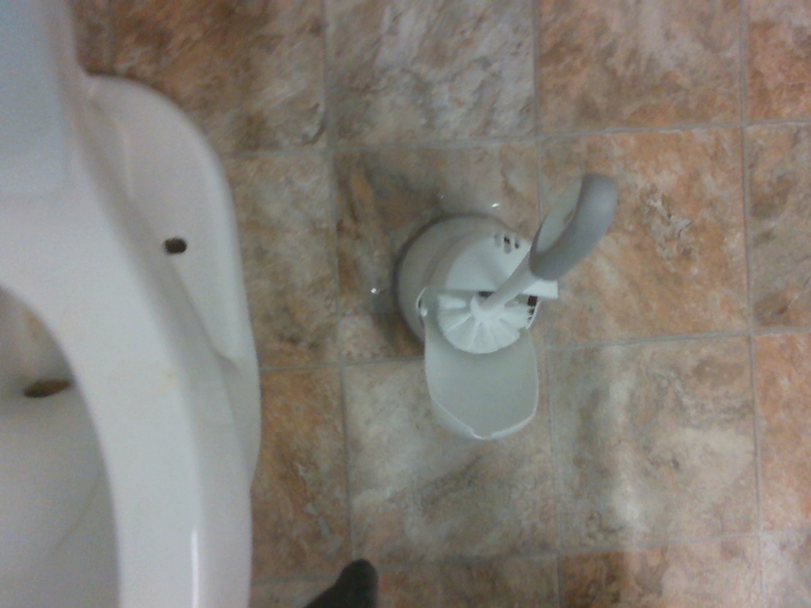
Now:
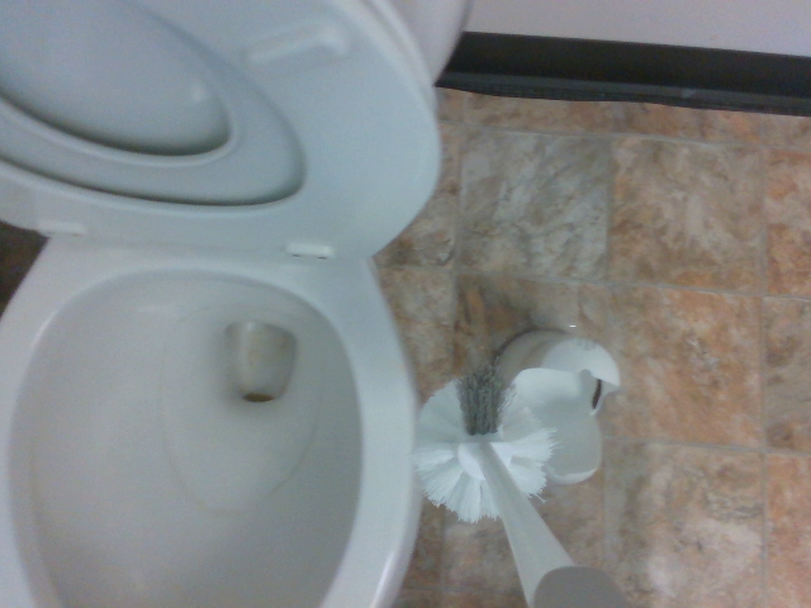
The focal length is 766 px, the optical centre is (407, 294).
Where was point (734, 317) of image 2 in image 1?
[708, 160]
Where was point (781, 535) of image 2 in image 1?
[777, 434]
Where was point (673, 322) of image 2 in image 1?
[628, 179]
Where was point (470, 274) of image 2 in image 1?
[351, 151]
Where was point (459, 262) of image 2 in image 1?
[334, 136]
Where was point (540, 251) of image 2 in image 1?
[445, 104]
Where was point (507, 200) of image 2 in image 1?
[388, 36]
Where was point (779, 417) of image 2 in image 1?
[770, 288]
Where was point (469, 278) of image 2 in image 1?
[350, 157]
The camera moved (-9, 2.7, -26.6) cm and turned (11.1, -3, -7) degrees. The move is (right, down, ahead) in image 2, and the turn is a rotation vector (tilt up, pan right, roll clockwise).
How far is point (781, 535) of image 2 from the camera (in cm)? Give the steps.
In image 1: (777, 434)
Lens distortion: small
With the camera's turn undone = (777, 434) rotated by (-11.1, 3, 7) degrees = (822, 653)
Disparity in y = 653 - 535 = 118 px
Pixels from centre = 653 - 294 = 359 px
Depth = (focal length * move down - pixels from centre * move ahead) / disparity = (766 * 2.7 - 359 * (-26.6)) / 118 = (2068.2 - (-9549.4)) / 118 = 11617.6 / 118 = 98.5 cm
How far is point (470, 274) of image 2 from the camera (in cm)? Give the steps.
In image 1: (351, 151)
Lens distortion: small
With the camera's turn undone = (351, 151) rotated by (-11.1, 3, 7) degrees = (400, 298)
Disparity in x = 400 - 470 = -70 px
Pixels from centre = 400 - 407 = -7 px
Depth = (focal length * move right - pixels from centre * move ahead) / disparity = (766 * (-9) - (-7) * (-26.6)) / (-70) = (-6894 - 186.2) / (-70) = -7080.2 / (-70) = 101.1 cm
